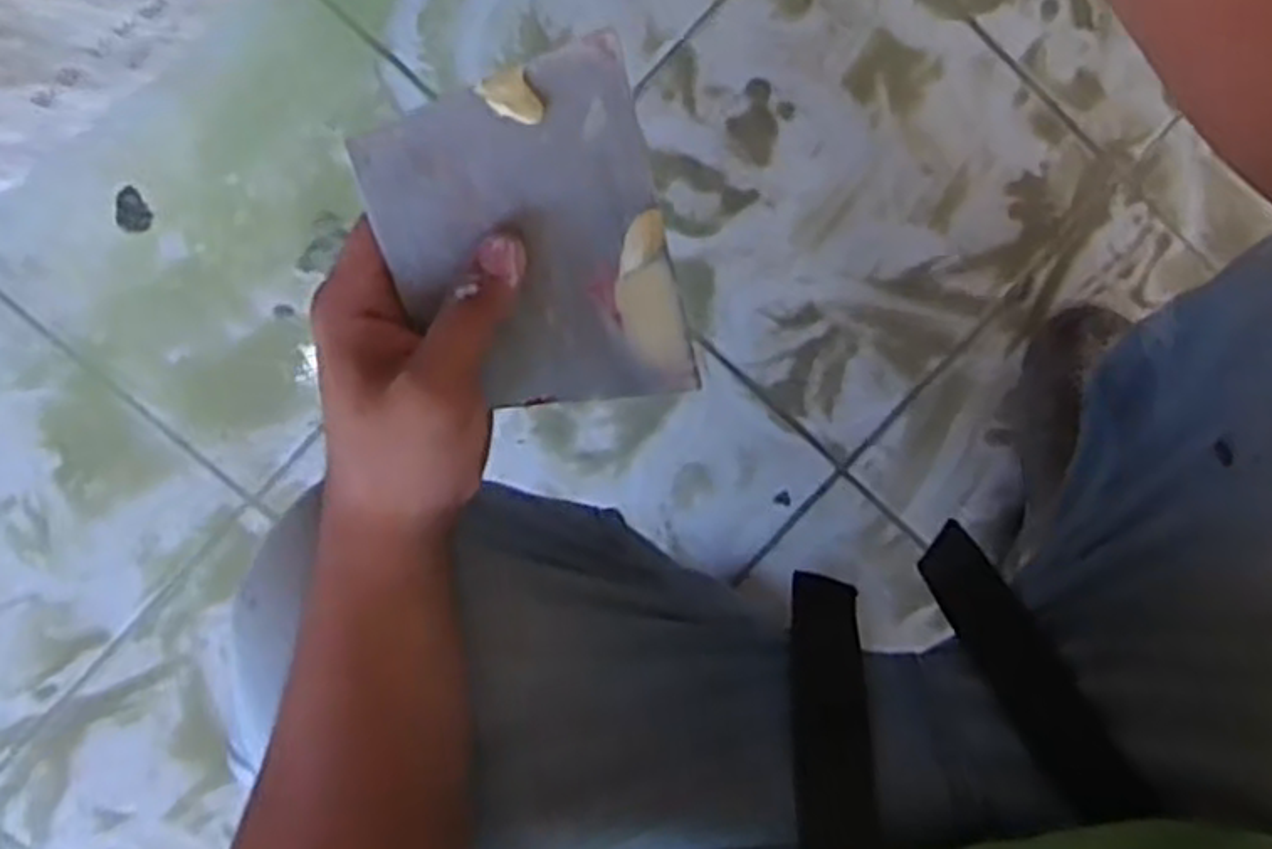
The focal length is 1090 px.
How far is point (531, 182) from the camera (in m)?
0.396
